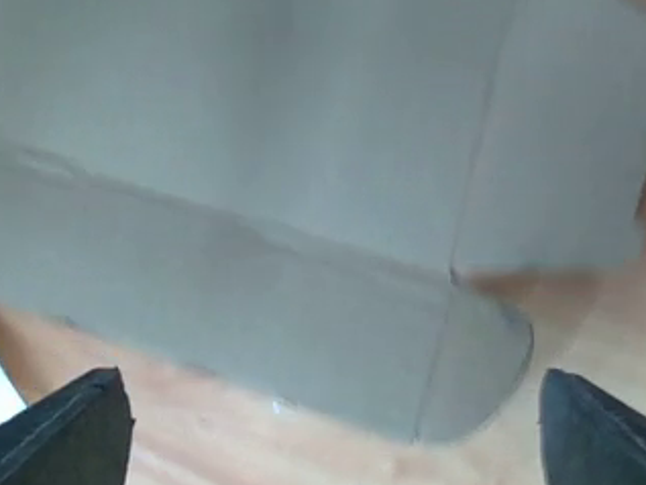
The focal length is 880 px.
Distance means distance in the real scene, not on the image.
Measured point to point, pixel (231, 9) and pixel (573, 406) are 167 mm apart.
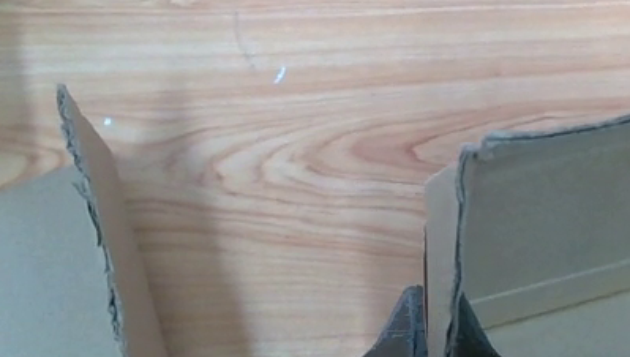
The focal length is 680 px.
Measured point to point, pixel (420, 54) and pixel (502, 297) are 107 mm apart.
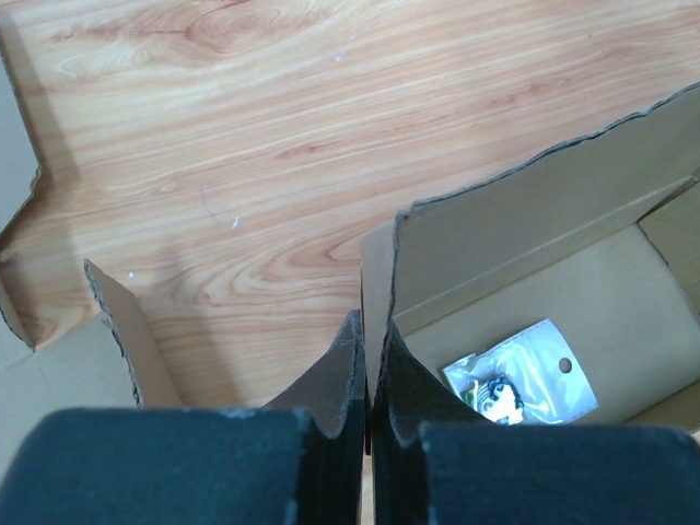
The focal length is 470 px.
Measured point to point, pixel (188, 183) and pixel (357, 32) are 146 mm apart.
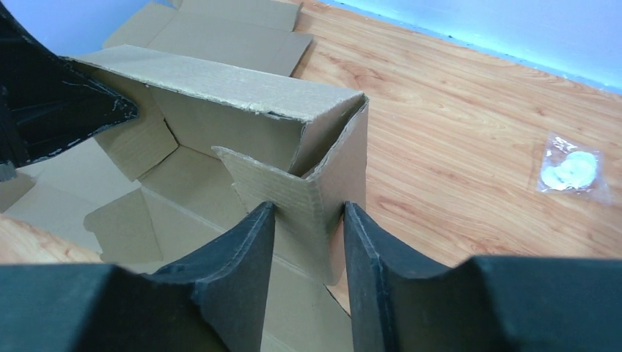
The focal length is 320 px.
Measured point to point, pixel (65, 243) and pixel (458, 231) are 526 mm apart.
